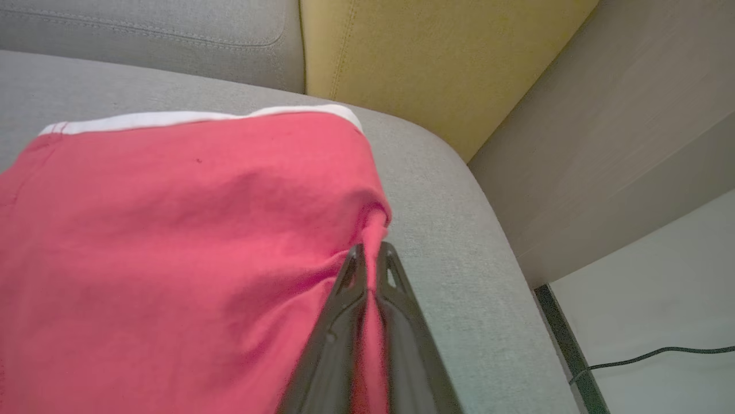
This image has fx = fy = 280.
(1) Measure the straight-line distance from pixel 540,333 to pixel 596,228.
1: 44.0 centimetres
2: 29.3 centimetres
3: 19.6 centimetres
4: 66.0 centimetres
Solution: 2: 29.3 centimetres
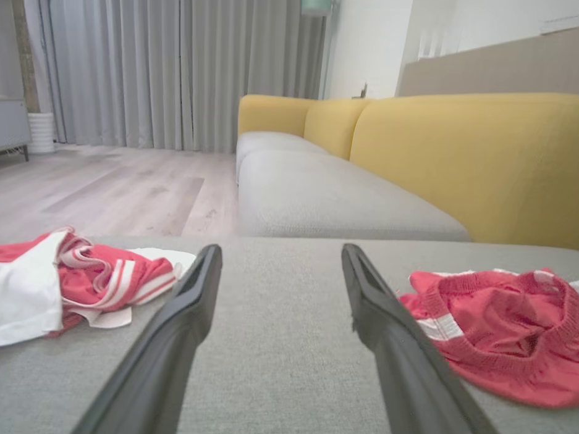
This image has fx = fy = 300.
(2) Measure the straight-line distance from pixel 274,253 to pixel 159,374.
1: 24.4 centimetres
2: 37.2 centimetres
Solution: 2: 37.2 centimetres
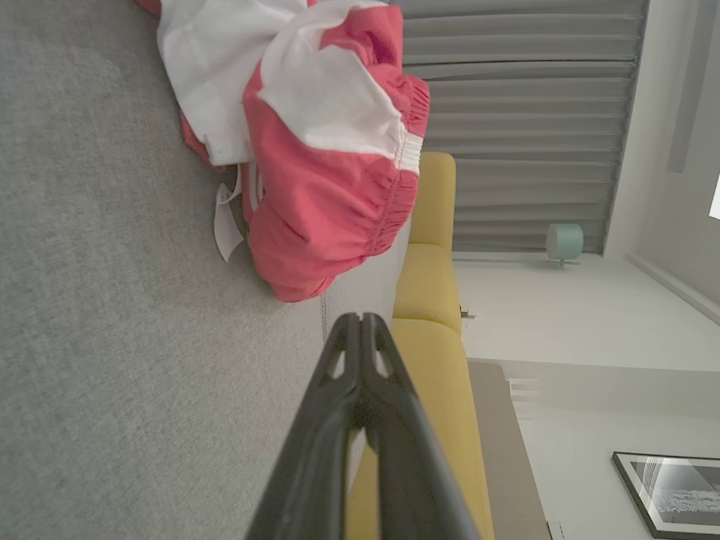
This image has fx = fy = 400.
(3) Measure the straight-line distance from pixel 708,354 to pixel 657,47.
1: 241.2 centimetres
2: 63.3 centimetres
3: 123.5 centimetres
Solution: 1: 241.2 centimetres
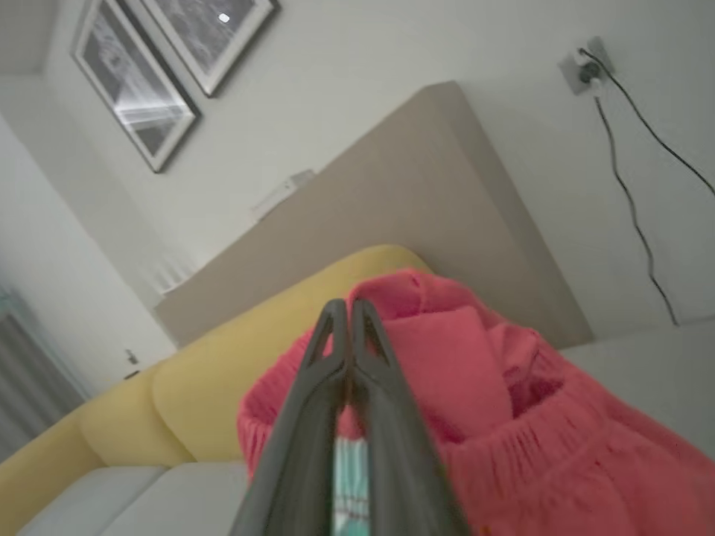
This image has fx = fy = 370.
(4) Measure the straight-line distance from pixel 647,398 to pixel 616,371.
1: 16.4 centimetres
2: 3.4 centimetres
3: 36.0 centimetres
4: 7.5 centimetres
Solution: 4: 7.5 centimetres
